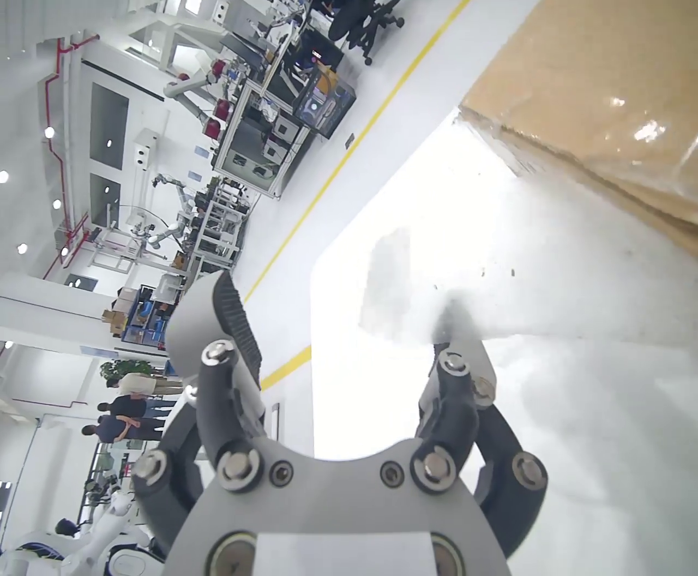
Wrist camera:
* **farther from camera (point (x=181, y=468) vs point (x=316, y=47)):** point (x=316, y=47)
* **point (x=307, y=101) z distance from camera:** 2.38 m
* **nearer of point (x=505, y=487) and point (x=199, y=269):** point (x=505, y=487)
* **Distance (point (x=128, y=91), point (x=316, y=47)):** 4.62 m
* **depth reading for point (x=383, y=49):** 2.15 m
